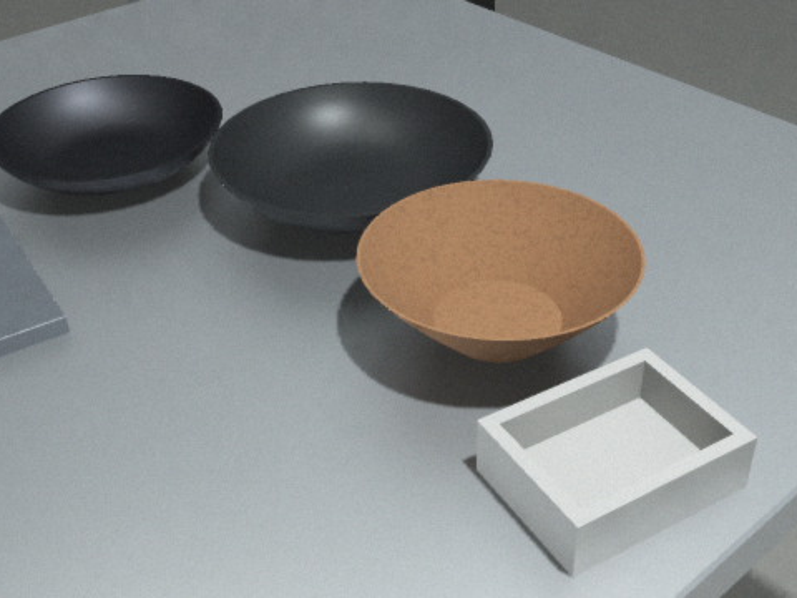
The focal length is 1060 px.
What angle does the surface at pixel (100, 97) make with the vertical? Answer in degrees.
42
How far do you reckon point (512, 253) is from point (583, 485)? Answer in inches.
6
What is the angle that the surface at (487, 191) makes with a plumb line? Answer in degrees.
36
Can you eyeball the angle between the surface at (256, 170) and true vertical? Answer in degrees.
54
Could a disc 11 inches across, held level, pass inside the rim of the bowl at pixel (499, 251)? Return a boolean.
False
